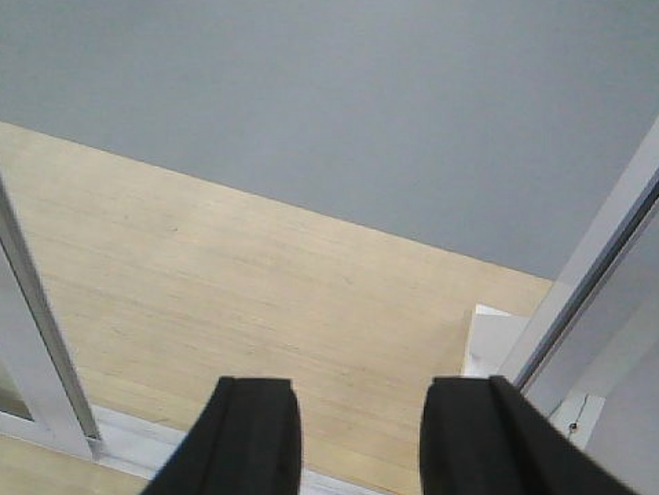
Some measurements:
the surface at <124, 387> distance to camera (centimeters) ... 110
true distance the surface at <263, 244> to the surface at <472, 213> (centimeters) ... 46
3D dist the surface at <376, 21> to the surface at <505, 316> (centimeters) ... 100
distance to the surface at <500, 6> minus distance to the surface at <263, 244> (centimeters) ... 68
range offset the surface at <472, 213> behind the surface at <505, 316> (centimeters) ... 23
lens-to-surface at <376, 21> distance (centimeters) ... 187
